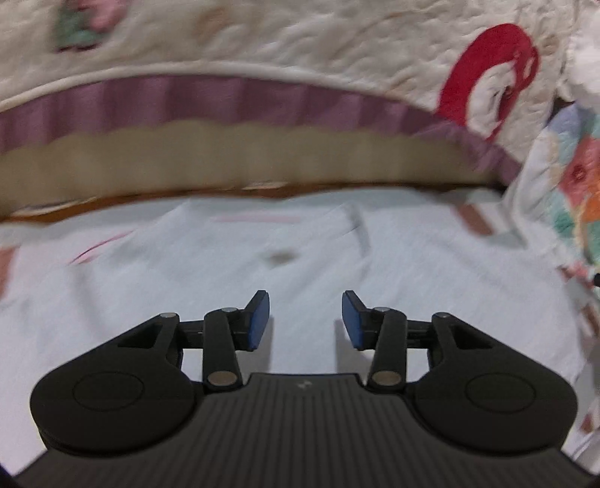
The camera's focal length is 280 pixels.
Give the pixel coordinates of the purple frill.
[225, 101]
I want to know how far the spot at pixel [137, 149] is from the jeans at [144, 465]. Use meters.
not in frame
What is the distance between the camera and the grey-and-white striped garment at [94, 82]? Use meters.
no grey-and-white striped garment in view
